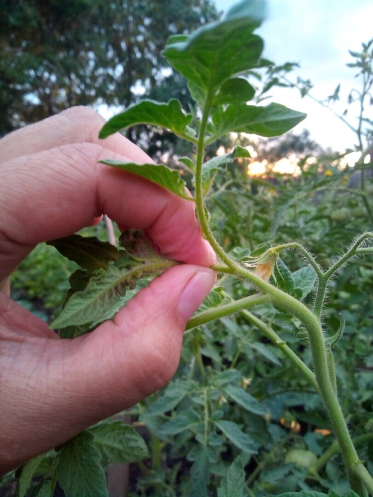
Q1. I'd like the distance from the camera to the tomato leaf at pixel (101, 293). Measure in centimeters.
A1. 17.4

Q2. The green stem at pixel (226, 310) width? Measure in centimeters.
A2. 0.3

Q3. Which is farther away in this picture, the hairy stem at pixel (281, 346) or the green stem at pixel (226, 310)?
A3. hairy stem

